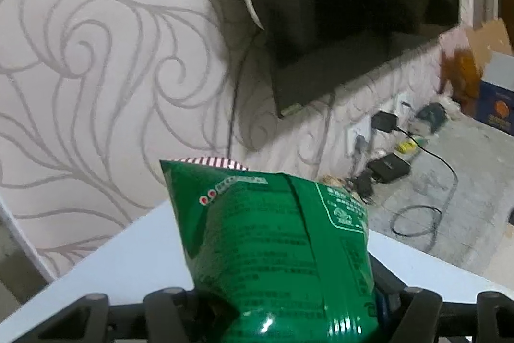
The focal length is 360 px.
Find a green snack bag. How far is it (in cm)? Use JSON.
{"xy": [280, 249], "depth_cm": 9.2}
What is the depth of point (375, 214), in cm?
89.6
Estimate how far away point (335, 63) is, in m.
0.646
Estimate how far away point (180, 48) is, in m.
0.497
